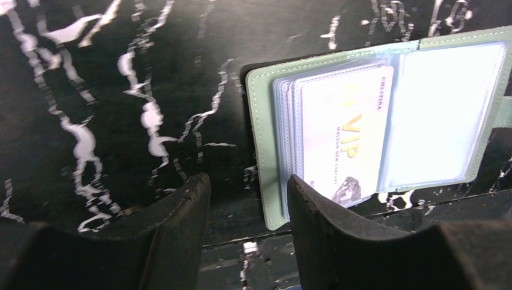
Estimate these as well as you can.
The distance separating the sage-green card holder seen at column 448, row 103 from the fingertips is 131 mm.
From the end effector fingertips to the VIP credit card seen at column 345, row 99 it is 68 mm.
